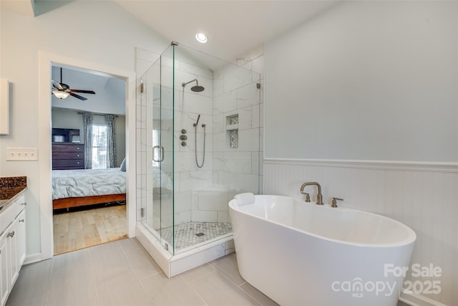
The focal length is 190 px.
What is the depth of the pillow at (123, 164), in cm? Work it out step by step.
Edges: (124, 157), (124, 171)
Physical size ≈ 35.0 cm
Size in pixels = 171 - 157 = 14 px
Distance from the camera = focal length × physical size / size in pixels = 190 × 35.0 / 14 = 475.0 cm
